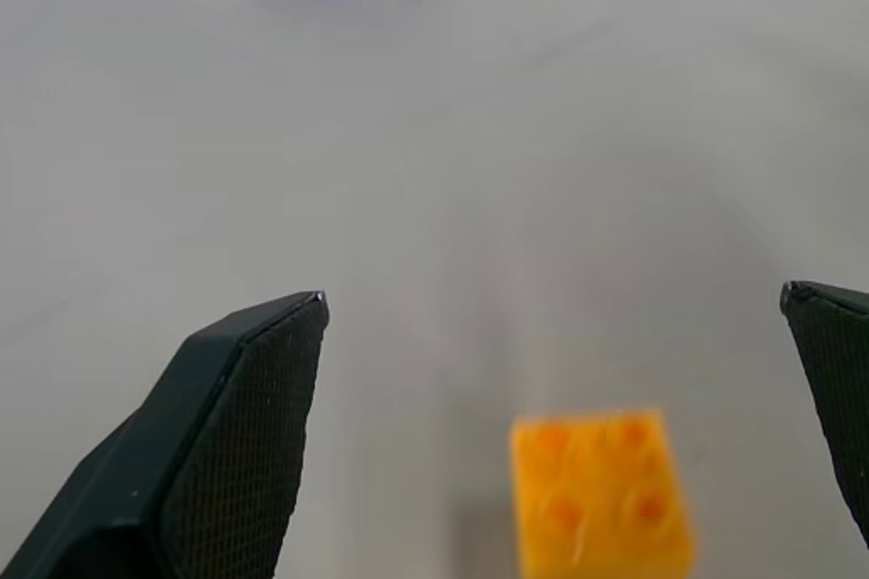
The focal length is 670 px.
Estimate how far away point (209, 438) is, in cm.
6.4
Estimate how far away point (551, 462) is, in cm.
13.4
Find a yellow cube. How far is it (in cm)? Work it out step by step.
Location: (605, 536)
Edge pixels: (518, 529), (688, 516)
Size in the image = sqrt((688 - 518)^2 + (529 - 516)^2) = 170 px
True size: about 3.2 cm
Depth = focal length * true size / size in the image = 670 * 3.2 / 170 = 12.6 cm
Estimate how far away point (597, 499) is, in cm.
12.9
